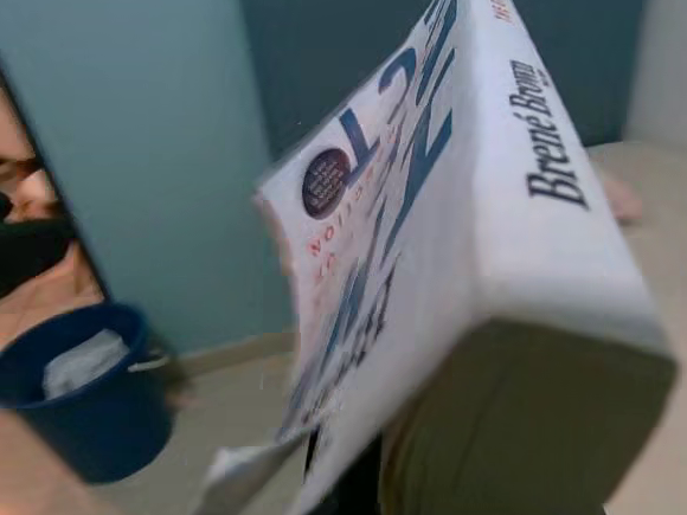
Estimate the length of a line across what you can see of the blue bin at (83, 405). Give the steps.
Physical span ~ 36.3 cm
Opposite edges: (58, 316), (105, 482)
Apparent span = sqrt((105 - 58)**2 + (482 - 316)**2) = 173 px
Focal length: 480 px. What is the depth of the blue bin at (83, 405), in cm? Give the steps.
Depth = focal length * physical span / apparent span = 480 * 36.3 / 173 = 100.7 cm
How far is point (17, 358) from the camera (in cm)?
96.4
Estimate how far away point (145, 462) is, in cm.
101.3
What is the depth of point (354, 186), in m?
0.169
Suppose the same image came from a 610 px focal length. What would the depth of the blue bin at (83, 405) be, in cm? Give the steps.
Depth = focal length * physical span / apparent span = 610 * 36.3 / 173 = 128.0 cm
